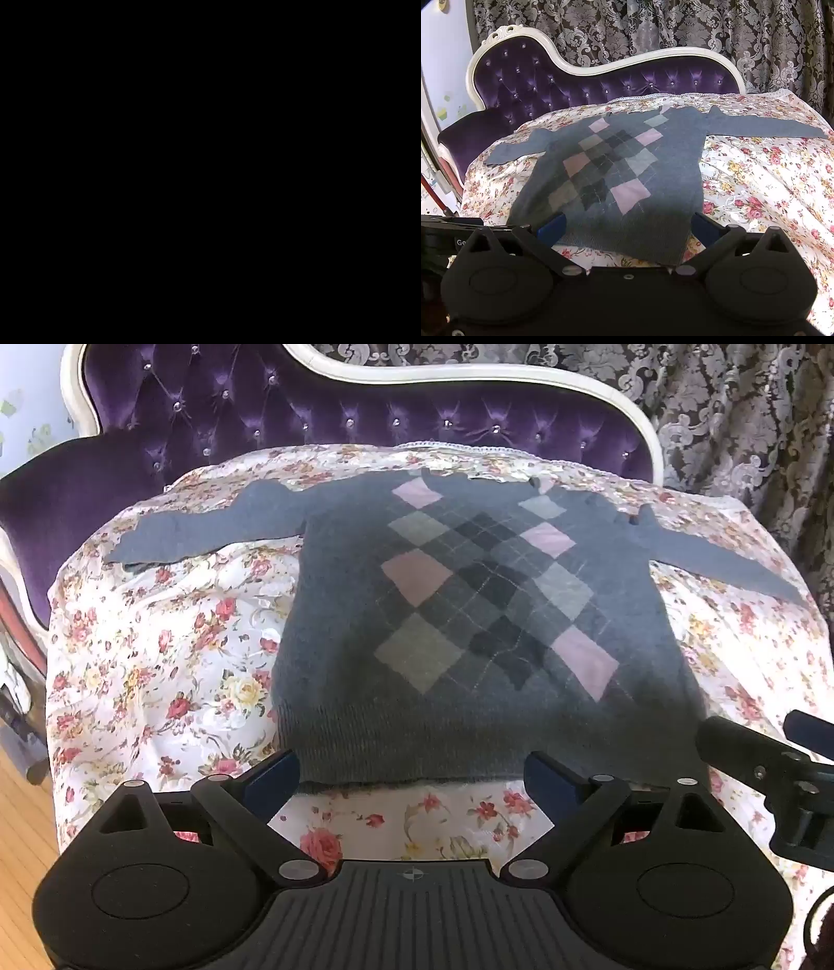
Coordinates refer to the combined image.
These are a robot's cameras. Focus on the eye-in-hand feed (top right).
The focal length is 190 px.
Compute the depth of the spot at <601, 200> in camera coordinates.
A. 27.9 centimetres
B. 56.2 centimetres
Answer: A.
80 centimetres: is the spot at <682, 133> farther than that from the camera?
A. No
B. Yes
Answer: A.
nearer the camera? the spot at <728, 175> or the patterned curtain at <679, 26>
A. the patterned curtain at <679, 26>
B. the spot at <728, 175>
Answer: B.
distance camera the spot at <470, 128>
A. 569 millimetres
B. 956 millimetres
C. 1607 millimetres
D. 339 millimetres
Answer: A.
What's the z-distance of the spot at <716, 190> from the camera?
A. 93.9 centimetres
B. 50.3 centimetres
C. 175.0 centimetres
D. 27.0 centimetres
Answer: D.
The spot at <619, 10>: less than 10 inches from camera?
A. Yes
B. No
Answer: B.
